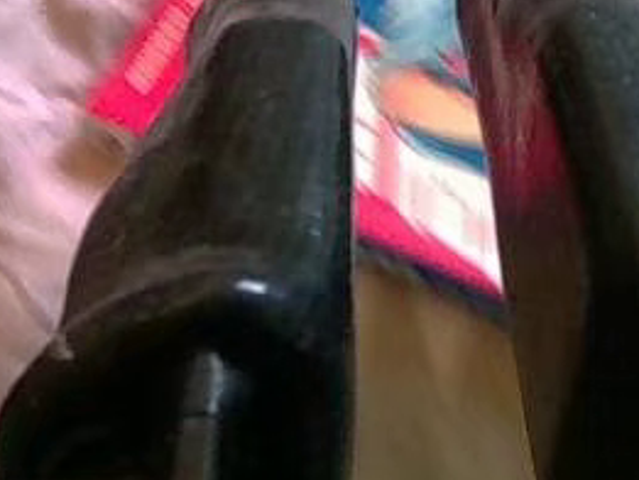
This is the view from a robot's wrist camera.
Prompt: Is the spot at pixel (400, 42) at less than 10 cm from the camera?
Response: no

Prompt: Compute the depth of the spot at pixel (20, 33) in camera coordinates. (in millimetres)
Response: 247 mm

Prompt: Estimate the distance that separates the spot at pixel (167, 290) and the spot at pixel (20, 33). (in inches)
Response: 7.6 in

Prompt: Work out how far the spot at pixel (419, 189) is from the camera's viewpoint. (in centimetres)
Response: 22.2 cm

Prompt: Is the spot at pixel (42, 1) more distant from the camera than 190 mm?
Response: yes

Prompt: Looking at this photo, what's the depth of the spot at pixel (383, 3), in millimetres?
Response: 242 mm

